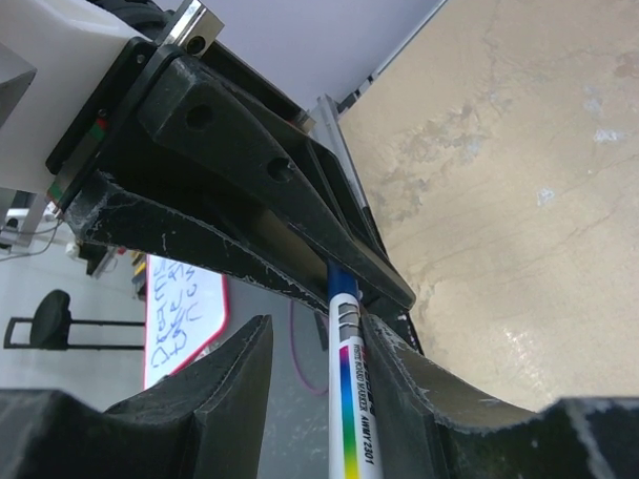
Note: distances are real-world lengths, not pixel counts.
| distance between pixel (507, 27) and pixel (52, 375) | 2550 mm. |
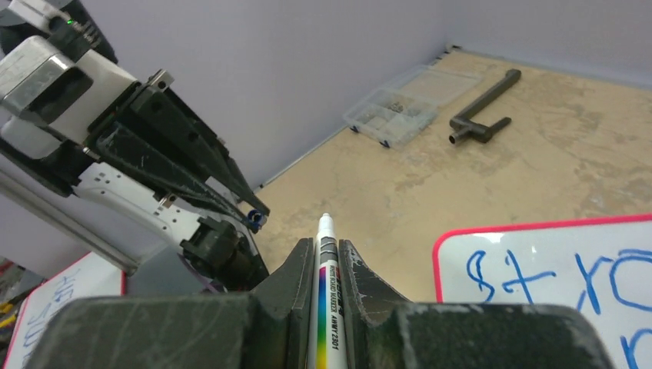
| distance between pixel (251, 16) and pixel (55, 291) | 856 mm. |
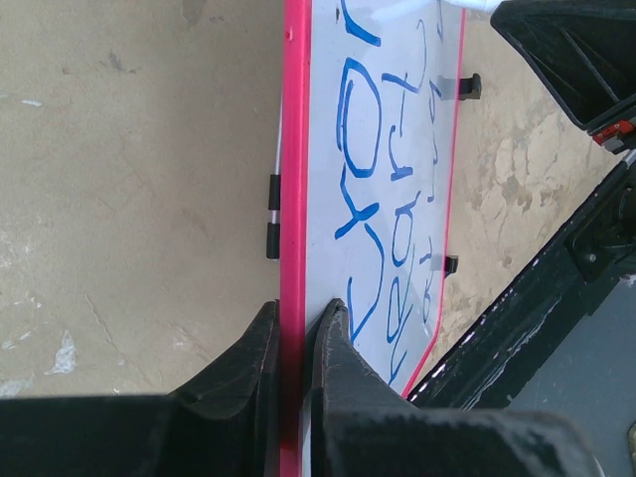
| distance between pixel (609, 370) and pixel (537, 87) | 382 mm. |
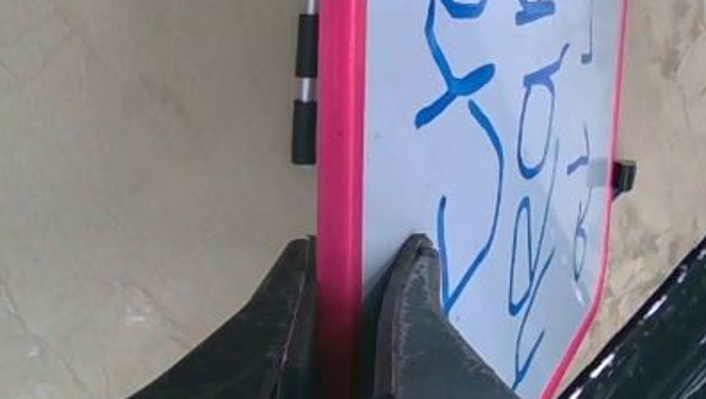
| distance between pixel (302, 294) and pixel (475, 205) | 72 mm. |
